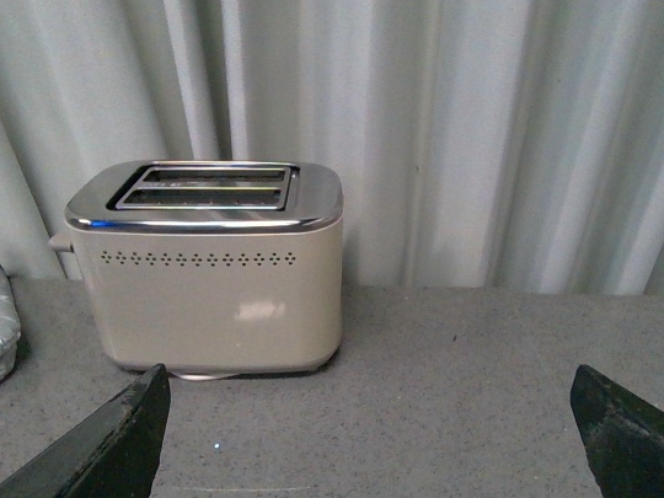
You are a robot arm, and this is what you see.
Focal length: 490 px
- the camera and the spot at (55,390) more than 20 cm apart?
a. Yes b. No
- a.
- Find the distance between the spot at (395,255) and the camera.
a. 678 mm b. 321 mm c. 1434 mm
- a.
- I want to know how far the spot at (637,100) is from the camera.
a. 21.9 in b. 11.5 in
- a.
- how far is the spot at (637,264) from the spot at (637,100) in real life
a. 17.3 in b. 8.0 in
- b.
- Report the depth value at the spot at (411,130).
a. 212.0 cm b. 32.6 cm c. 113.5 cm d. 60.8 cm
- d.
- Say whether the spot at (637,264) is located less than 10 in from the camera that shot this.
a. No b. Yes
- a.
